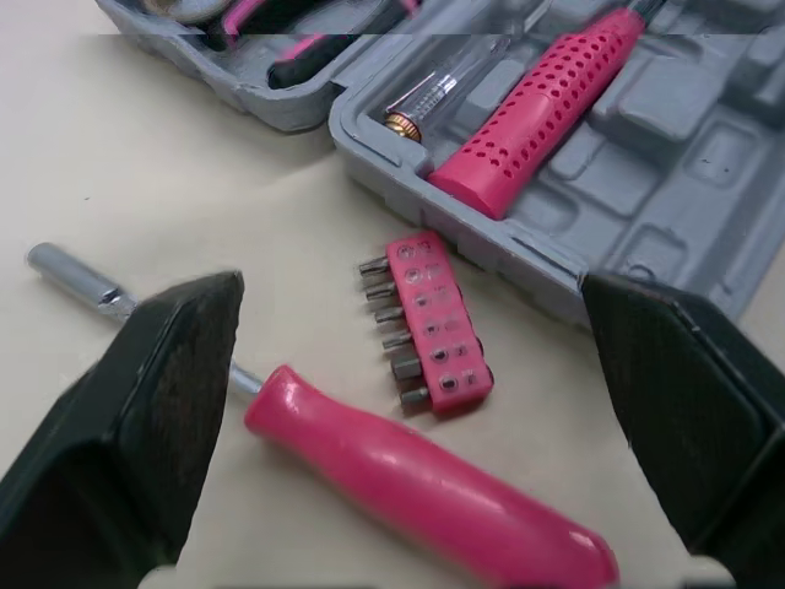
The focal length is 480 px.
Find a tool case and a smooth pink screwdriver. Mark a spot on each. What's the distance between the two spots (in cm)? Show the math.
Tool case: at (664, 189), depth ≈ 15.5 cm
Smooth pink screwdriver: at (486, 174), depth ≈ 13.9 cm
Offset across the image ≈ 6.1 cm
Depth offset = 15.5 − 13.9 = 1.6 cm
Straight-line distance = √(offset across the image² + depth offset²) = √(6.1² + 1.6²) = 6.3 cm
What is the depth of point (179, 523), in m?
0.07
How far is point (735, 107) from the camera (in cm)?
17.1
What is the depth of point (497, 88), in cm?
16.9
